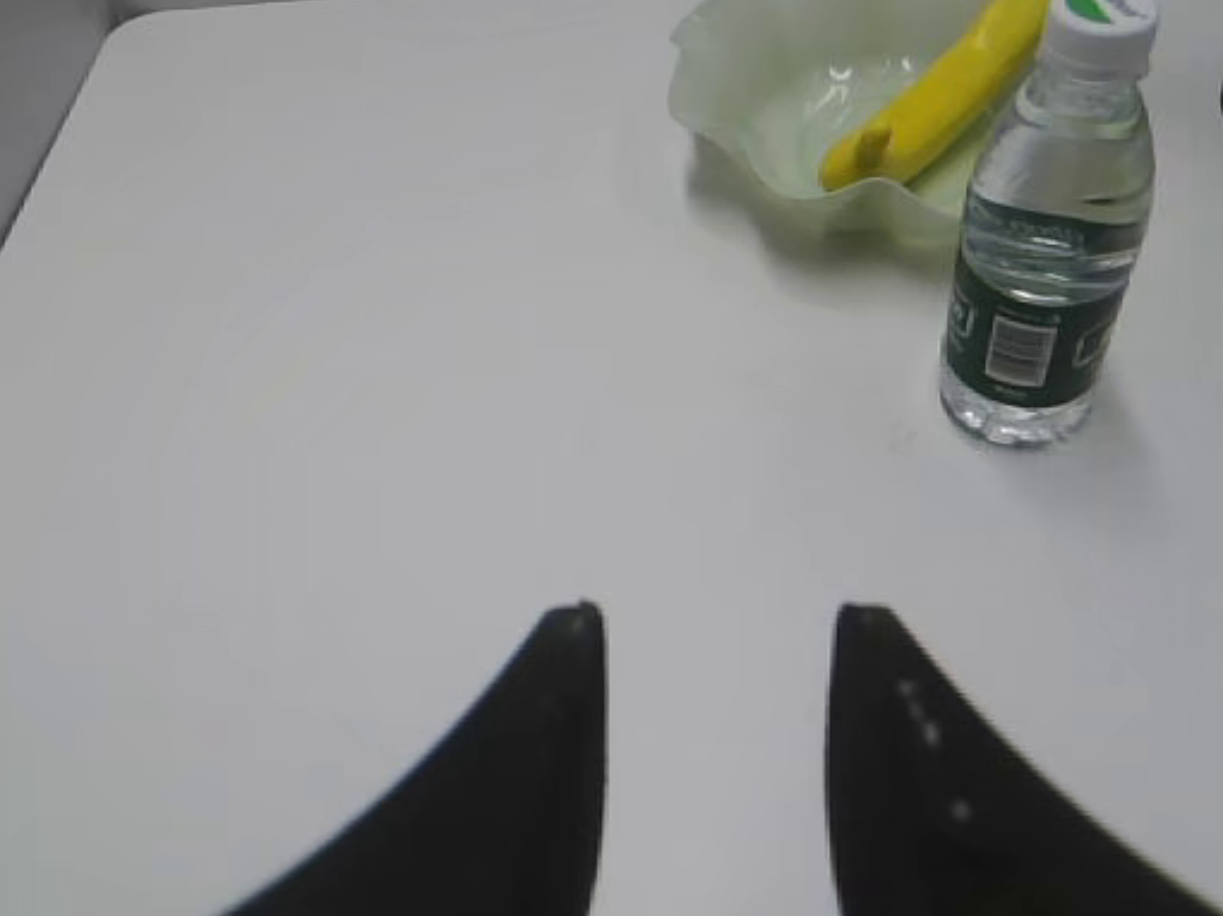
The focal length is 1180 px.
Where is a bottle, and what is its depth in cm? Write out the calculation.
Pixel: (1058, 202)
Edge pixels: (970, 184), (1141, 239)
Size in the image = sqrt((1141 - 970)^2 + (239 - 184)^2) = 180 px
Actual size: about 5.6 cm
Distance = focal length * actual size / size in the image = 1180 * 5.6 / 180 = 36.7 cm
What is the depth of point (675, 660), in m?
0.391
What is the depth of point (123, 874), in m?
0.352
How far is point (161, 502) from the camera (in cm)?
44.7
